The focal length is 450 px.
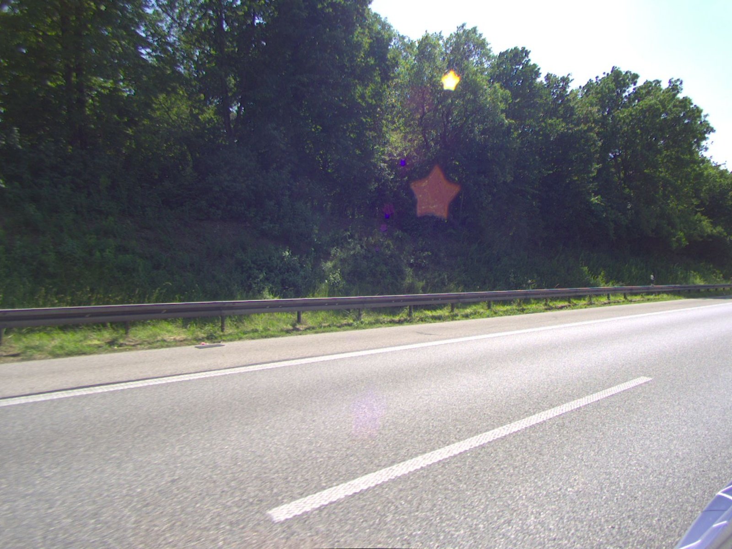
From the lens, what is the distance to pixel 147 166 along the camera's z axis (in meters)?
18.3

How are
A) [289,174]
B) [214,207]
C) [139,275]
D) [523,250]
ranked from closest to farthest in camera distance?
[139,275] → [214,207] → [289,174] → [523,250]

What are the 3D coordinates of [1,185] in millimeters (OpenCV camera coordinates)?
(-10870, -2560, 13541)

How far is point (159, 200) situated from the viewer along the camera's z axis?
56.5 feet

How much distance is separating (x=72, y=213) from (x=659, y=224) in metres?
43.7

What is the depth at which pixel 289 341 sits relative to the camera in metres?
9.53

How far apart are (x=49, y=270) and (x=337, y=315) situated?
8.02 metres

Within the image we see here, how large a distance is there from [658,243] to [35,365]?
52.2 m

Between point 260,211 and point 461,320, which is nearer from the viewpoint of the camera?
point 461,320

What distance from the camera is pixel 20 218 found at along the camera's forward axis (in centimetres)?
1356

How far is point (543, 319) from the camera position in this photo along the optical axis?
14276mm

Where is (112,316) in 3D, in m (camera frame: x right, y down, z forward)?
(-4.83, 0.78, 8.69)

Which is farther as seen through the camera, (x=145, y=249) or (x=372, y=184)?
(x=372, y=184)

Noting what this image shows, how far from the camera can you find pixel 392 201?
24324mm

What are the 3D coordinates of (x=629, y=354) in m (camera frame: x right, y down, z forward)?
(4.74, 1.38, 8.17)

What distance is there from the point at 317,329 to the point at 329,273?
6396mm

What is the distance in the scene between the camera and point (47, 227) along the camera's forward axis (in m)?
13.5

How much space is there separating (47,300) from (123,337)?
3387 millimetres

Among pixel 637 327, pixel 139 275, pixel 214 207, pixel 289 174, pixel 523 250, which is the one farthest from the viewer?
pixel 523 250

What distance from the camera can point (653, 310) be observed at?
17.6 m

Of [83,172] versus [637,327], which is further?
[83,172]

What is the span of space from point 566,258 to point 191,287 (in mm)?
25254

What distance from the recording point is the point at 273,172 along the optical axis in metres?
19.9
